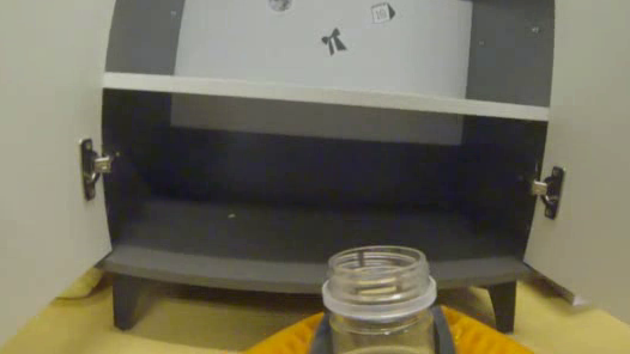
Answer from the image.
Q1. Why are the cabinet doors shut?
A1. They aren't; they're open.

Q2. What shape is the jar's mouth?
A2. The jar's mouth is round.

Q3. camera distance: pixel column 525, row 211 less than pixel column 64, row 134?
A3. no

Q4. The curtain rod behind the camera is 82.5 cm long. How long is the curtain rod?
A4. 82.5 cm

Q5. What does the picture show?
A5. A clear, open-topped jar is held in front of an open cabinet with a dark interior, a pale shelf and short dark legs.

